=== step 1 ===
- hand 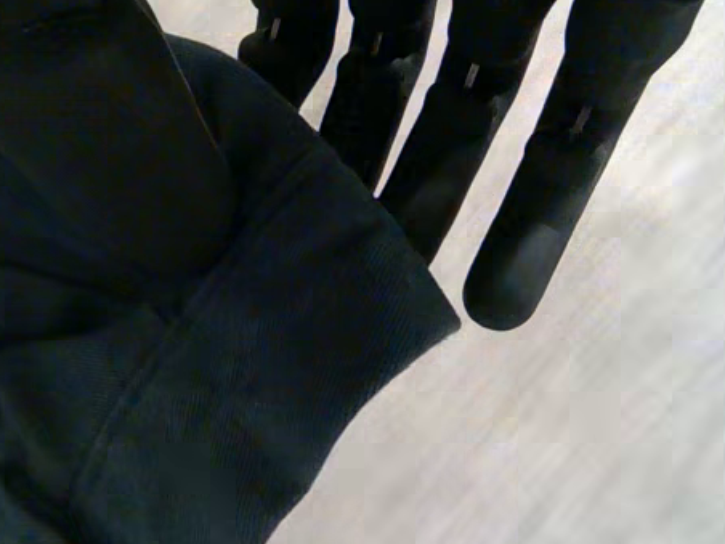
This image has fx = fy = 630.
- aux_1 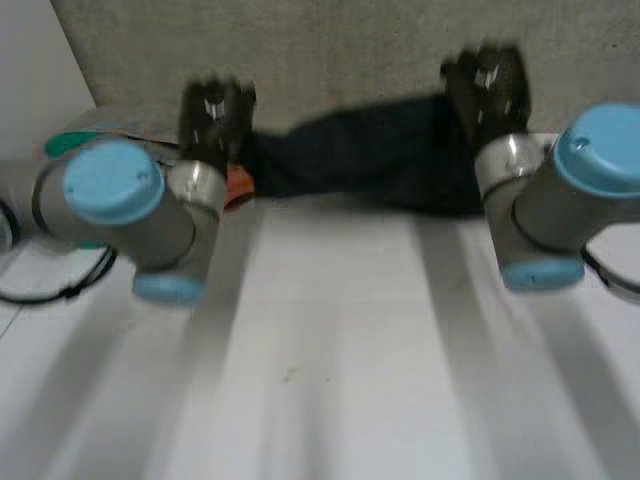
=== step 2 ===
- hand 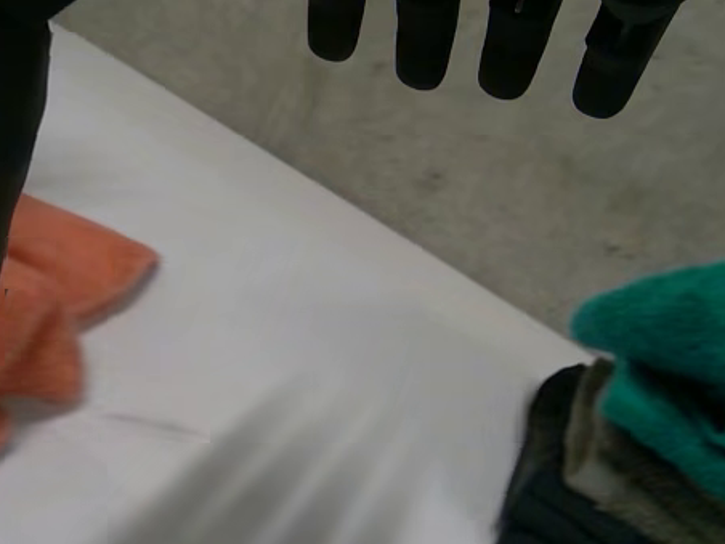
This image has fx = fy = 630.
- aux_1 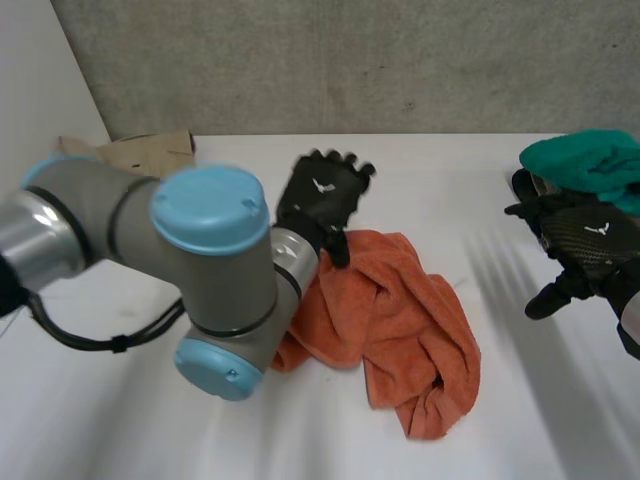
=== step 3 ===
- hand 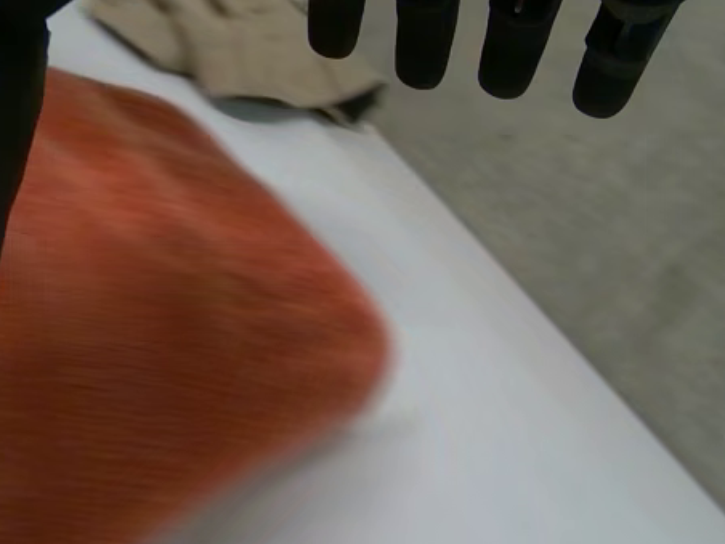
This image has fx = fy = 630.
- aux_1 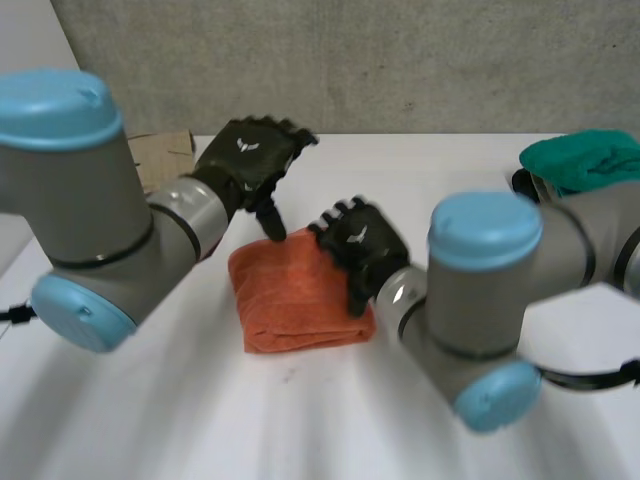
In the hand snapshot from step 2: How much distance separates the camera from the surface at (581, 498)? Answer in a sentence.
The camera depth at the surface at (581, 498) is 31.0 cm.
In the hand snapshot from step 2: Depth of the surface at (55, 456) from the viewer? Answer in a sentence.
The camera depth at the surface at (55, 456) is 23.3 cm.
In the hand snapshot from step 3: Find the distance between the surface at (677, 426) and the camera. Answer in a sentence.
Measured from the camera, the surface at (677, 426) is 60.2 cm away.
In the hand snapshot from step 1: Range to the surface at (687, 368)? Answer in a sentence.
The depth of the surface at (687, 368) is 40.8 cm.
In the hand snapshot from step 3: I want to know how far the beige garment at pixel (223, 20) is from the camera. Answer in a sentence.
Seen from the camera, the beige garment at pixel (223, 20) lies at a depth of 48.8 cm.
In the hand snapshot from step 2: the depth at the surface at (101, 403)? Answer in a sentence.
The distance from the camera to the surface at (101, 403) is 27.0 cm.
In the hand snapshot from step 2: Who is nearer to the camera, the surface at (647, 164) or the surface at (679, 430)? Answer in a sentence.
Of the surface at (647, 164) and the surface at (679, 430), the one in front from the camera's view is the surface at (679, 430).
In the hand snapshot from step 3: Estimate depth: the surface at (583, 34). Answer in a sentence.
The distance from the camera to the surface at (583, 34) is 67.6 cm.
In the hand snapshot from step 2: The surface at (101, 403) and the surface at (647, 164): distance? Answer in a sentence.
The distance separating the surface at (101, 403) and the surface at (647, 164) is roughly 58.0 cm.
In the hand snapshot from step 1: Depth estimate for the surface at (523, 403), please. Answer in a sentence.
In camera coordinates, the surface at (523, 403) has a depth of 42.0 cm.
